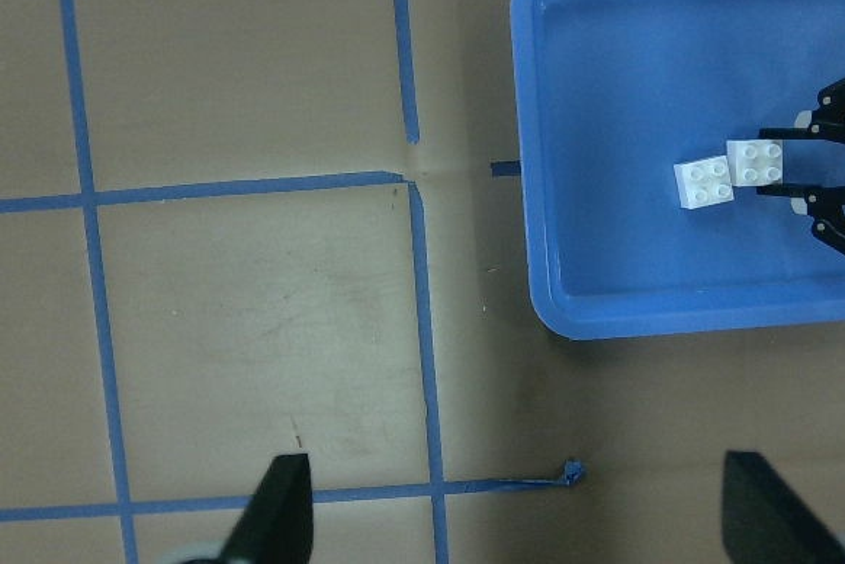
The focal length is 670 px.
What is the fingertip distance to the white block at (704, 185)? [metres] 0.357 m
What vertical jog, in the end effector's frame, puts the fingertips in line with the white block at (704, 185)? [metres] 0.045 m up
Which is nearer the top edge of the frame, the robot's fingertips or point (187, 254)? point (187, 254)
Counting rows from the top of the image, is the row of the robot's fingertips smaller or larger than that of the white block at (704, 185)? larger
